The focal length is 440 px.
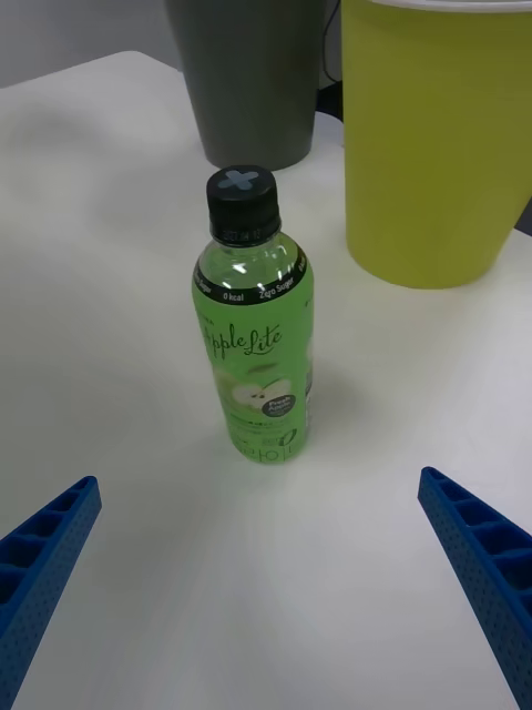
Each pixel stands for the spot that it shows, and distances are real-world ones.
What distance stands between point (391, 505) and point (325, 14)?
1.712 feet

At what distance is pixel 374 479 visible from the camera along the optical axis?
0.311 metres

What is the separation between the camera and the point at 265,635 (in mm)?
252

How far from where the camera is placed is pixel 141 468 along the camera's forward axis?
1.065 feet

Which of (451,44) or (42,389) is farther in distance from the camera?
(42,389)

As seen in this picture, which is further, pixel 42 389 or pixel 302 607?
pixel 42 389

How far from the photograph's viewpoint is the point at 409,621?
0.831 feet

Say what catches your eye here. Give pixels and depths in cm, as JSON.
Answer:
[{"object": "plastic bottle", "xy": [255, 333], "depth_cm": 21.0}, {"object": "green bin", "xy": [438, 143], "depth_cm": 31.3}, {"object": "gray bin", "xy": [255, 78], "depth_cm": 48.8}]

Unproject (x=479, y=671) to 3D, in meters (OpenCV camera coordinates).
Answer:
(0.120, 0.172, 0.237)

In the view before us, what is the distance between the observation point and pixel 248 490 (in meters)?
0.311

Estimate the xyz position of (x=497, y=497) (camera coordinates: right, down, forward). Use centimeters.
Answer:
(16.1, 9.5, 29.5)

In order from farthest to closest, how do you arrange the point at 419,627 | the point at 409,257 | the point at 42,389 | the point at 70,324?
the point at 70,324 > the point at 409,257 > the point at 42,389 > the point at 419,627

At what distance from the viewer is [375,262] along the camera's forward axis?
17.00 inches

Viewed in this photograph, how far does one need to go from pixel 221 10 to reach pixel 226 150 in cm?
15.9

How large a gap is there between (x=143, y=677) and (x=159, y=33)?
219.3cm

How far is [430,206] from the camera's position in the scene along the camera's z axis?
0.355 meters

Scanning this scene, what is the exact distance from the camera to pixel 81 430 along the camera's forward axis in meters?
0.348

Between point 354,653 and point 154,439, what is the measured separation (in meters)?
0.197
